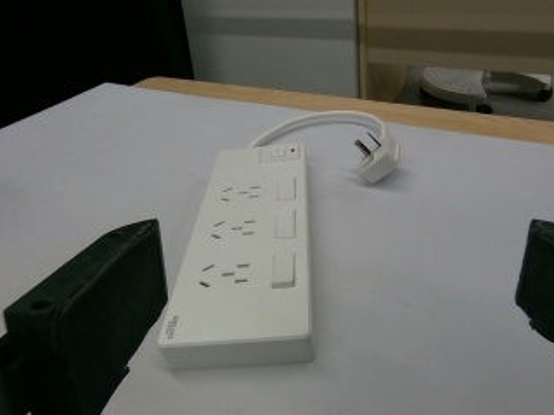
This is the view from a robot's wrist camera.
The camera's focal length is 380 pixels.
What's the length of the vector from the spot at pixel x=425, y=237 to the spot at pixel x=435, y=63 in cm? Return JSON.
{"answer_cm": 129.9}

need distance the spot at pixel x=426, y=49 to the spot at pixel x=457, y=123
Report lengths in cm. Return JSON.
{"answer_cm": 106.8}

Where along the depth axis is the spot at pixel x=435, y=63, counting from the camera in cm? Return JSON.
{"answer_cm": 134.4}

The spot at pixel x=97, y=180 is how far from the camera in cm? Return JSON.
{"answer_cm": 41.5}

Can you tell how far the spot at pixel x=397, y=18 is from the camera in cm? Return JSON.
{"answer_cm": 133.2}

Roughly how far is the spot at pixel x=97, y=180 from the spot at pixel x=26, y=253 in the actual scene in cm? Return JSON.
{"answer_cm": 10.9}

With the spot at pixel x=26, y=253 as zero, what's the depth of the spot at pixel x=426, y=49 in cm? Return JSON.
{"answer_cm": 100.1}

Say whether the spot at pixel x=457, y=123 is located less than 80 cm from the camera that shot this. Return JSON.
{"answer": true}

